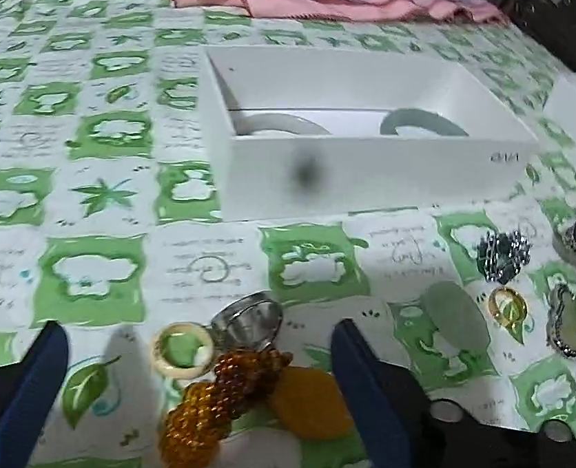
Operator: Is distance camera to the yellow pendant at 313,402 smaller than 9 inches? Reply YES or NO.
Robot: YES
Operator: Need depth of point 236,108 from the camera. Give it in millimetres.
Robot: Point 236,108 sits 252 millimetres from the camera.
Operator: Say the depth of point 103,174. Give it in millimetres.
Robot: Measured from the camera, point 103,174 is 195 millimetres away.
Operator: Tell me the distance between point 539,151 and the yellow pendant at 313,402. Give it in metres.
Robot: The 3D distance between point 539,151 and the yellow pendant at 313,402 comes to 0.29 metres.
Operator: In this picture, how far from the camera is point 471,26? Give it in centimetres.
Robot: The z-distance from the camera to point 471,26 is 52 centimetres.
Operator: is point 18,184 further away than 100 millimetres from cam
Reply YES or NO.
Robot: YES
